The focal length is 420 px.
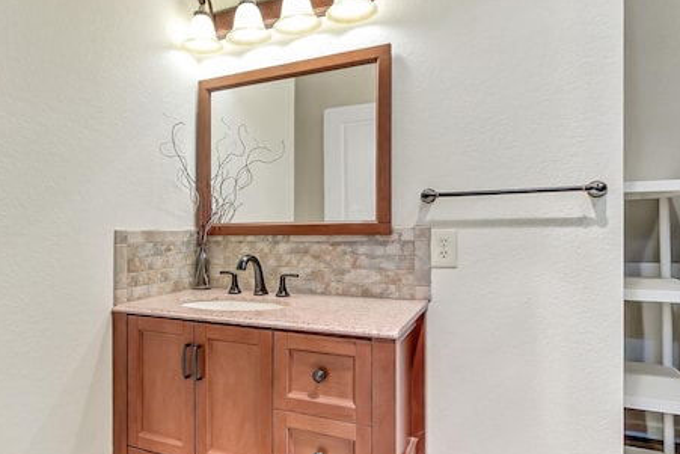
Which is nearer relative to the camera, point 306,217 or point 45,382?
point 45,382

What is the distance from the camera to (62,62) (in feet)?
3.84

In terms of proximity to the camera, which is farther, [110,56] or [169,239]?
[169,239]

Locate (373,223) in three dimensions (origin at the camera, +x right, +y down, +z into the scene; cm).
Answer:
(11, -1, 157)

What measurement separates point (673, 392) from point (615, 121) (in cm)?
86

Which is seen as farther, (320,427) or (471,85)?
(471,85)

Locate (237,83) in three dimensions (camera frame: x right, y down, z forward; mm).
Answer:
(-447, -608, 1767)

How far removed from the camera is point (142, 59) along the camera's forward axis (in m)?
1.51

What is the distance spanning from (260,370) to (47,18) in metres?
1.18

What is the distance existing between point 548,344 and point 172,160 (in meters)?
1.50

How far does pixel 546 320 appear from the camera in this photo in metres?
1.40

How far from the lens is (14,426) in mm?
978

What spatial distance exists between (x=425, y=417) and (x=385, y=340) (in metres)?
0.60

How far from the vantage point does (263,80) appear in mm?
1741

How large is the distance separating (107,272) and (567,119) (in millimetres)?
1537

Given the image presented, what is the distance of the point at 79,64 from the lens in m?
1.23

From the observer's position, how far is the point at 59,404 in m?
1.11

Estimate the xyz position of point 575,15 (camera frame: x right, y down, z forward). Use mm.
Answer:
(696, -637, 1413)

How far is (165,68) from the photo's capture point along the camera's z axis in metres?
1.62

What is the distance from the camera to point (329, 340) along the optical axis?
1.10 meters

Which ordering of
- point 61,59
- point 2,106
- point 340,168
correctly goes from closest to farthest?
point 2,106
point 61,59
point 340,168

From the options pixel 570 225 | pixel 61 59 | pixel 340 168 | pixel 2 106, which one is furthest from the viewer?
pixel 340 168

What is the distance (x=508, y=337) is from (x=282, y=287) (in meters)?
0.79
